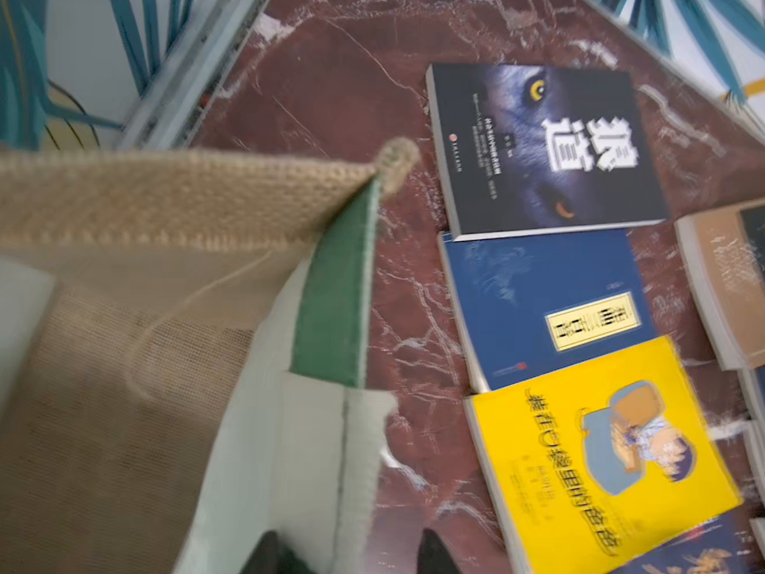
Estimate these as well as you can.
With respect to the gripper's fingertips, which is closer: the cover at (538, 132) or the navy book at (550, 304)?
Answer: the navy book
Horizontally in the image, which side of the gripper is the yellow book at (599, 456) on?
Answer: right
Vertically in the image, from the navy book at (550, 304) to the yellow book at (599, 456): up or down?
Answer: down
